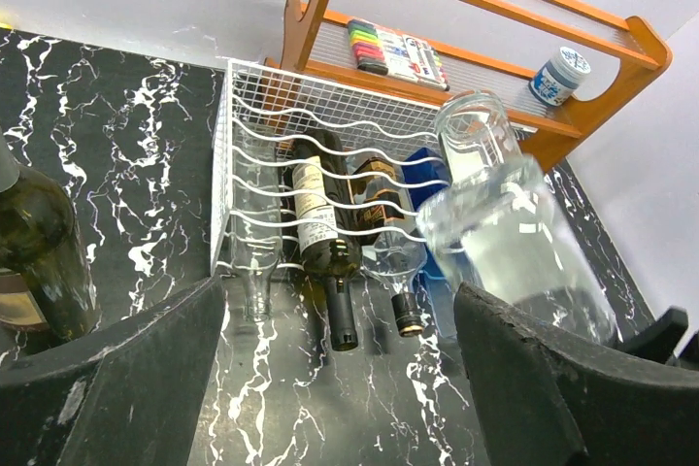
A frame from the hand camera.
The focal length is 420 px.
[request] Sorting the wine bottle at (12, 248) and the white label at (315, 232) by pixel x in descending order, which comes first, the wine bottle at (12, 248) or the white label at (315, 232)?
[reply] The white label
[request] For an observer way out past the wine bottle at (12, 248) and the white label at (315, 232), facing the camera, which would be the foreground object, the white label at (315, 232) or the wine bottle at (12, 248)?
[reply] The white label
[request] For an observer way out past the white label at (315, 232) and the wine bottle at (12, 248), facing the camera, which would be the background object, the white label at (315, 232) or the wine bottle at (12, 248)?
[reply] The wine bottle
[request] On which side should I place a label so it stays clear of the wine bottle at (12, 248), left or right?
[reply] Right
